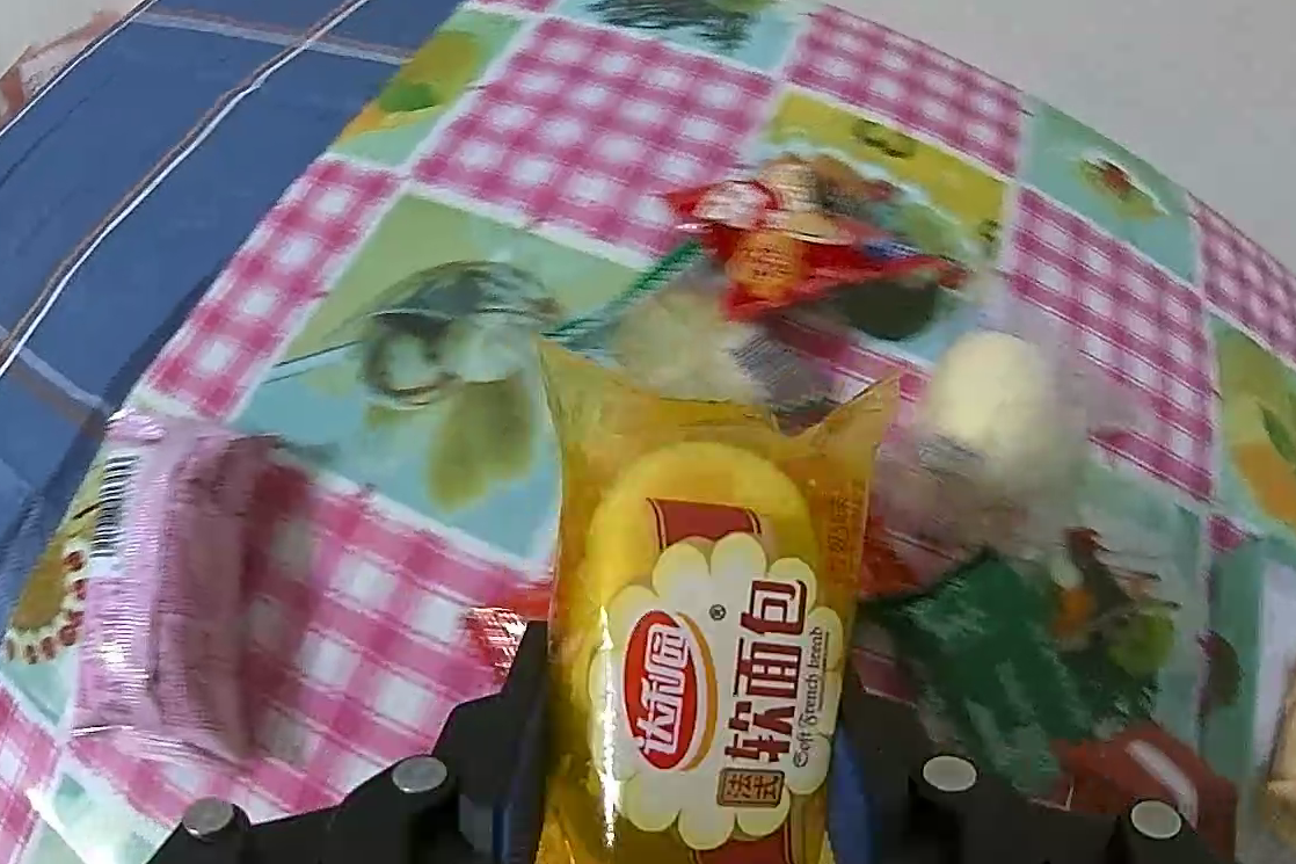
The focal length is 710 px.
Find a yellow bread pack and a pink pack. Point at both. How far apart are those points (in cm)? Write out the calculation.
Yellow bread pack: pixel (707, 550), depth: about 9.2 cm
Pink pack: pixel (166, 607), depth: about 15.0 cm
Difference in the image plane: about 14.1 cm
Depth difference = 15.0 - 9.2 = 5.8 cm
Straight-line distance = sqrt(difference in the image plane^2 + depth difference^2) = sqrt(14.1^2 + 5.8^2) = 15.2 cm
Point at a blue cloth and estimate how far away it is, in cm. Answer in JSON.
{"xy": [108, 204], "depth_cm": 24.3}
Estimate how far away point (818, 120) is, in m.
0.291
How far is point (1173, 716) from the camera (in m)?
0.206
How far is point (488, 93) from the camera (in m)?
0.282
